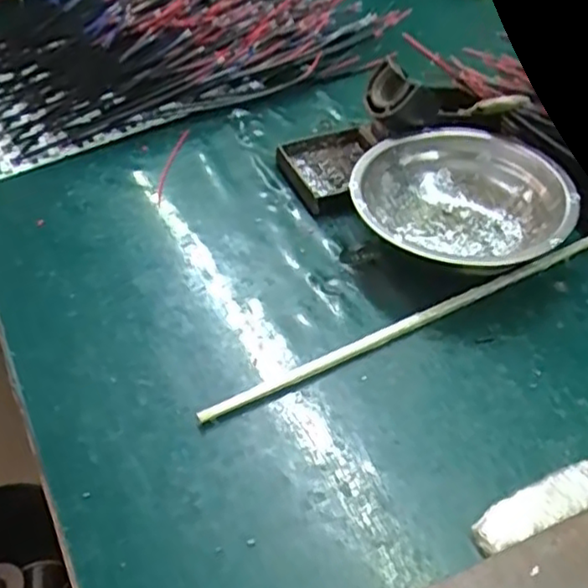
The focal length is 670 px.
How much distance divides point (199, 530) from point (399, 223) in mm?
235

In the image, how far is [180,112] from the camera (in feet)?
1.711

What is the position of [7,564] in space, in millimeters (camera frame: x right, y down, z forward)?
(-381, 361, 876)

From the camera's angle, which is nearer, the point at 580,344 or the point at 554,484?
the point at 554,484

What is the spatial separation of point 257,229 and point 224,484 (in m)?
0.180

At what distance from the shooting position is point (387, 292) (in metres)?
0.391

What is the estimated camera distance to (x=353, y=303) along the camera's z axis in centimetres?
38.6

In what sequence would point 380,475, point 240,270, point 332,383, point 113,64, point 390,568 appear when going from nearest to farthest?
point 390,568 → point 380,475 → point 332,383 → point 240,270 → point 113,64

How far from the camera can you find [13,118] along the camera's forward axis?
50.6 centimetres

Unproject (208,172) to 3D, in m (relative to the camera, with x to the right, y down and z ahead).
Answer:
(-0.060, -0.085, 0.474)

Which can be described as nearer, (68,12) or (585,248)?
(585,248)

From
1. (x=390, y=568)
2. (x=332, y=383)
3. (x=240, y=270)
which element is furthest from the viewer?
(x=240, y=270)

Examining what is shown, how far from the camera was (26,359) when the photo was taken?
354 mm

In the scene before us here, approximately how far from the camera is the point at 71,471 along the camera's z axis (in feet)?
1.017

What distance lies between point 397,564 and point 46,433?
0.176 m

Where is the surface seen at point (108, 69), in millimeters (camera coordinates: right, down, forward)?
(-139, -168, 505)

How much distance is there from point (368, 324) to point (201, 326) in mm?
93

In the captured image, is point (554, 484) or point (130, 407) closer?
point (554, 484)

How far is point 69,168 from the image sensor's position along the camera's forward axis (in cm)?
47.7

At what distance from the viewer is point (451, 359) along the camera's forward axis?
1.173ft

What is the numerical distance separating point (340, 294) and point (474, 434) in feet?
0.370

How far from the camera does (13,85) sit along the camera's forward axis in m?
0.534

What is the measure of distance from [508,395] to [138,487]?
0.187 m
